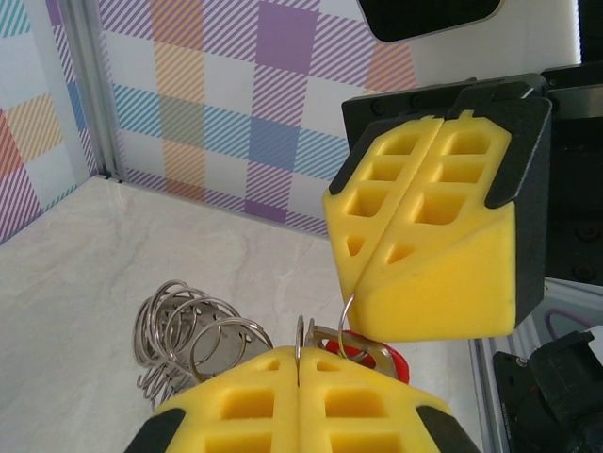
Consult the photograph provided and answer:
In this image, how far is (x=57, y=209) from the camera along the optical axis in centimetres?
62.6

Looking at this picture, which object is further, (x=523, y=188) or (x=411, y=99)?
(x=411, y=99)

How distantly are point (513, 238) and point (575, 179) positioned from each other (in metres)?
0.056

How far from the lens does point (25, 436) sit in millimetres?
368

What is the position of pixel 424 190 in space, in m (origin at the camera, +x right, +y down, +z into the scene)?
(0.032, -0.009, 0.091)

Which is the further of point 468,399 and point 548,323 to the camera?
point 548,323

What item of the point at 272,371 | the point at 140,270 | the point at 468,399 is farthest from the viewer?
the point at 140,270

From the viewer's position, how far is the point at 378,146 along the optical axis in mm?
112

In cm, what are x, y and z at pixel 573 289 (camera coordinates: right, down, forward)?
(49.4, 10.9, 65.2)

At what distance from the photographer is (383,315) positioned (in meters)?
0.082

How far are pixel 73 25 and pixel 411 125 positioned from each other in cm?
68.0

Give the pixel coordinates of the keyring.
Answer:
(189, 329)

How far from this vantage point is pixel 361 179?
0.106m

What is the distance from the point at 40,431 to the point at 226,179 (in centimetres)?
48.5

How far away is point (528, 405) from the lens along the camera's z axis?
422mm

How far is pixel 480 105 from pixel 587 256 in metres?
0.062

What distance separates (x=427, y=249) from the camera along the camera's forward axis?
0.260 feet

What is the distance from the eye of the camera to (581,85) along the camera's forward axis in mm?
109
